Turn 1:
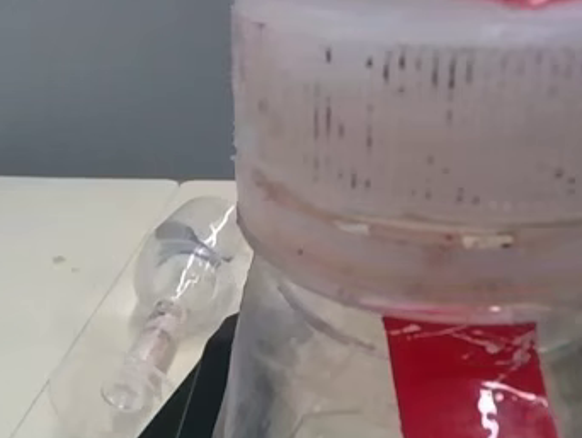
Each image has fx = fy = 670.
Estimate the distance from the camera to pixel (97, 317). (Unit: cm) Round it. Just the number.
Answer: 44
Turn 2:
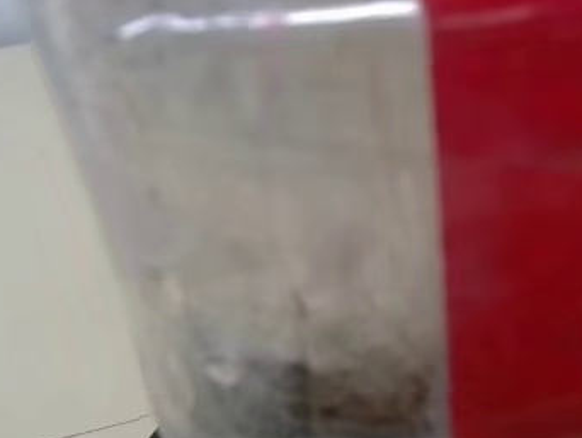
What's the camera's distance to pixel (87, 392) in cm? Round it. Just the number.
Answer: 20
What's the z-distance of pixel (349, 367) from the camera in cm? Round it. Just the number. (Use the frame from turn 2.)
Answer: 14
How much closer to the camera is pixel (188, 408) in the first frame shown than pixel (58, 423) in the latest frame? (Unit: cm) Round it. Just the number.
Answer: 12
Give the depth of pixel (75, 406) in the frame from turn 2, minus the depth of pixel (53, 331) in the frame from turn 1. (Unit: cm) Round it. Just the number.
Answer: -24
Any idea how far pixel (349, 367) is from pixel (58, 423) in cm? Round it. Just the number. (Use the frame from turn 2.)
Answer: 9
